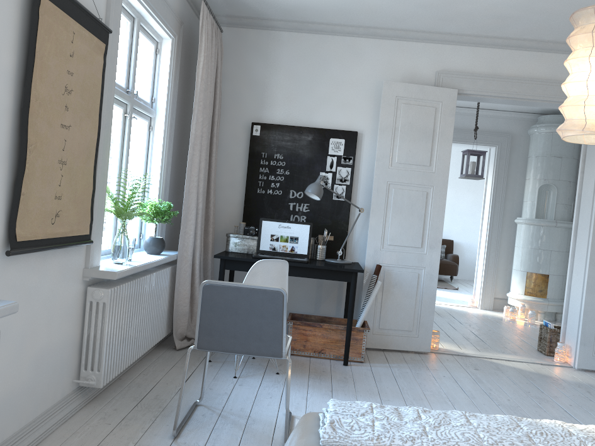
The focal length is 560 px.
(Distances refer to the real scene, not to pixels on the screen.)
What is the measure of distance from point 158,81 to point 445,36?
249 cm

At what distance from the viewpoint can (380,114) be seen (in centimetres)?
482

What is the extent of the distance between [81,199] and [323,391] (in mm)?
1957

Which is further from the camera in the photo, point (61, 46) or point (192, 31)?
point (192, 31)

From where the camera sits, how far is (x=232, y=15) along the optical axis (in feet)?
16.2

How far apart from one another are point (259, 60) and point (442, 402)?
10.7 ft

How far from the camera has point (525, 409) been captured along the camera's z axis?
146 inches

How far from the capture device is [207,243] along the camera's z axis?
15.6 feet

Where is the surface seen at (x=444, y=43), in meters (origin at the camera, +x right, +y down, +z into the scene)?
(1.29, -1.59, 4.94)

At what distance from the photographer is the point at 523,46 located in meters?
4.87

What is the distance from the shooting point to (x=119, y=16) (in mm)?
3079

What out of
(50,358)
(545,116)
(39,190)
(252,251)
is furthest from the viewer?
(545,116)

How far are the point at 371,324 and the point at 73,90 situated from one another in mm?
3222

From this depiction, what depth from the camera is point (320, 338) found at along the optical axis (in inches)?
175

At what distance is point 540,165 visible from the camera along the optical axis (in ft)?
24.4

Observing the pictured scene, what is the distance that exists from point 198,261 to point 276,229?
0.71 m

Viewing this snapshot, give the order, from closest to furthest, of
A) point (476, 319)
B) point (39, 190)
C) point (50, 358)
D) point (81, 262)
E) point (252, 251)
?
point (39, 190) < point (50, 358) < point (81, 262) < point (252, 251) < point (476, 319)

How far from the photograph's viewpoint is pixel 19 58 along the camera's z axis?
7.17 ft

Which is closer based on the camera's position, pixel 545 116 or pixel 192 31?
pixel 192 31

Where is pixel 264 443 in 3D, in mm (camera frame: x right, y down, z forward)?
(-166, 1097, 2761)

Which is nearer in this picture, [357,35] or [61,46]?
[61,46]

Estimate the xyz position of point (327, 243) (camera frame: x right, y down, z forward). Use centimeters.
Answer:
(27, 19, 498)

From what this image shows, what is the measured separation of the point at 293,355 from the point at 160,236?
4.64ft
